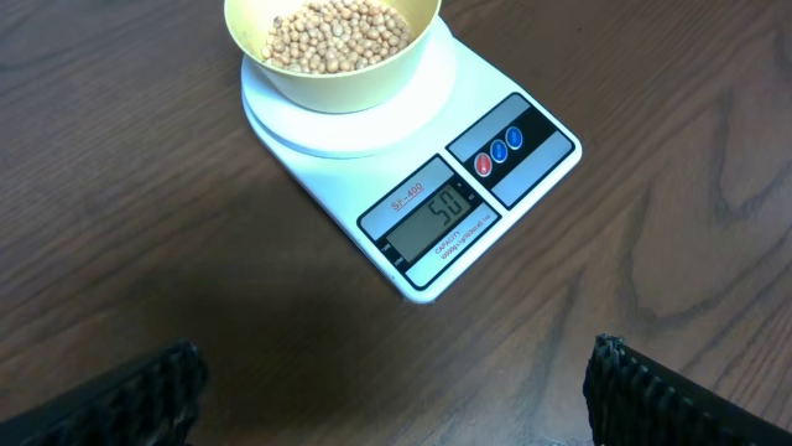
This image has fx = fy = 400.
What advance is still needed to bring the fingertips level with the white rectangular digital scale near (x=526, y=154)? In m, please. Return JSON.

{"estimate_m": 0.174}

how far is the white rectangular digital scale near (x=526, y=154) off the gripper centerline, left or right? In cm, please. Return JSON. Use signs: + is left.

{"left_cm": -8.0}

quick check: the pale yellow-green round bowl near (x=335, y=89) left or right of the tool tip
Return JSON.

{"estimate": "left"}

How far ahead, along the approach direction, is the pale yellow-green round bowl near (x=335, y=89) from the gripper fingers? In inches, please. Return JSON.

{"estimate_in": 5.8}

